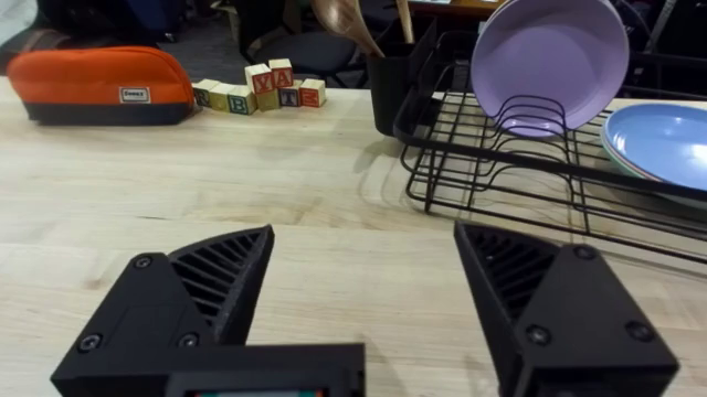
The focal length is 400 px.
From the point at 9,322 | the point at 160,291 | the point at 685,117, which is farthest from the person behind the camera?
the point at 685,117

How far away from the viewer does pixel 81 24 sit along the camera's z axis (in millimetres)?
1296

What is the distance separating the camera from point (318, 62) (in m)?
1.876

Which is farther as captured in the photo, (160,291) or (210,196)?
(210,196)

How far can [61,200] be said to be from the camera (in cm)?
43.7

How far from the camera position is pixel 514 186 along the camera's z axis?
0.457 metres

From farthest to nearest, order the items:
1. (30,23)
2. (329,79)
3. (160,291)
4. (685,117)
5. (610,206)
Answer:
(329,79) → (30,23) → (685,117) → (610,206) → (160,291)

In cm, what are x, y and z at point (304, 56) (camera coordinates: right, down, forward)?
(-25.6, -64.8, 192.0)

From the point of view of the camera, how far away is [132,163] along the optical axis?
48.8 cm

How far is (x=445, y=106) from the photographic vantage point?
0.603 meters

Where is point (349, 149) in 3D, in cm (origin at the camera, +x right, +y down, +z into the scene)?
(-1.1, -5.5, 51.2)

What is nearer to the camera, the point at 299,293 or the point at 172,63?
the point at 299,293

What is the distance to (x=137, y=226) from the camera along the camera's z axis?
40.6cm

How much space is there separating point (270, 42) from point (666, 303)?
2.042 meters

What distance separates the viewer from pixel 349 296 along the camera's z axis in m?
0.342

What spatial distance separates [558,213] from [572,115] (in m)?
0.163

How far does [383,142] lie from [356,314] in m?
0.260

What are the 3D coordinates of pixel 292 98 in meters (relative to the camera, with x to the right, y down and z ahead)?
(-0.097, -0.138, 0.592)

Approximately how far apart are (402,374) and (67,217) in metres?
0.369

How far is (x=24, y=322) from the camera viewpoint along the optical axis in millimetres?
323

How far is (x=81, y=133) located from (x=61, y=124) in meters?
0.044

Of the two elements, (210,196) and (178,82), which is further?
(178,82)

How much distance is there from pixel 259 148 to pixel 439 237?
0.257 metres
